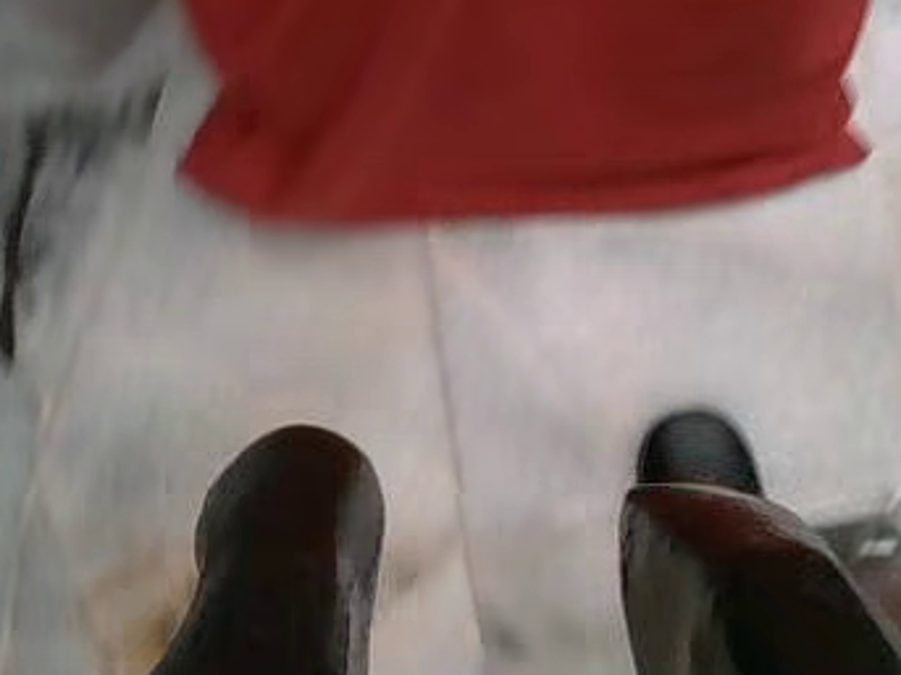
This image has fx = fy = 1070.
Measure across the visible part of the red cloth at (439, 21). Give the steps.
True size: about 30.6 cm
Edge pixels: (195, 21), (860, 21)
Apparent size = 860 - 195 = 665 px
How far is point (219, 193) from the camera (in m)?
0.62
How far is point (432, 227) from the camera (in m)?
0.63
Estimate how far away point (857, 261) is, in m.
0.60
